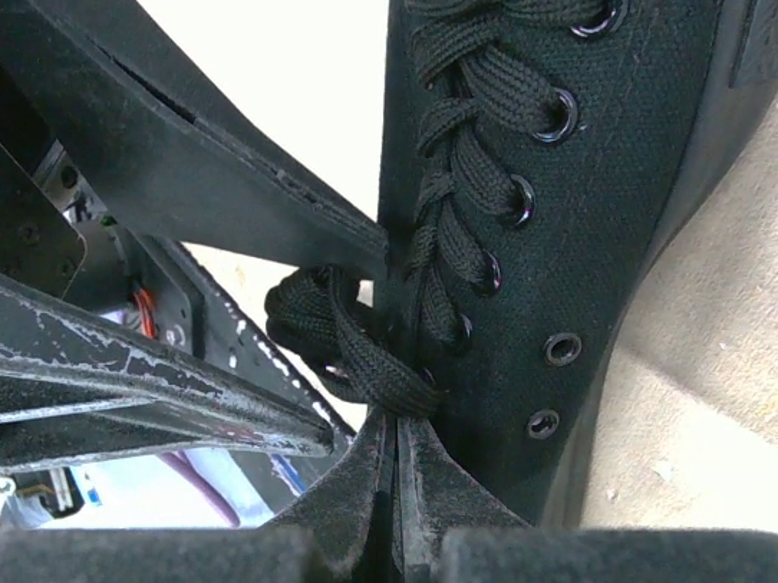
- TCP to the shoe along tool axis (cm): 1.2
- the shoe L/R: right
